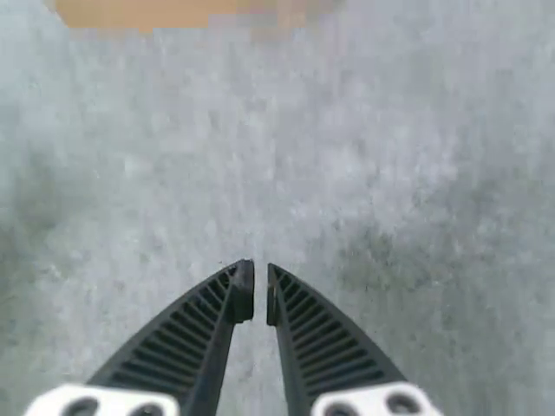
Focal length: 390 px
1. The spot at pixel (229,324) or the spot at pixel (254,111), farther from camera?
the spot at pixel (254,111)
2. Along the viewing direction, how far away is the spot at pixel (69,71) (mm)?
263 mm
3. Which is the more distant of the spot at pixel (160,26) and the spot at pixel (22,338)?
the spot at pixel (160,26)
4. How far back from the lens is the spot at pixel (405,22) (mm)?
256 mm
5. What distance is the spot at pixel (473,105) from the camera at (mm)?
235 mm
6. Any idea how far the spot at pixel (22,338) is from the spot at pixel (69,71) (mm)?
170 mm
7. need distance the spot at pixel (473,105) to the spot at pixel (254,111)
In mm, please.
132 mm
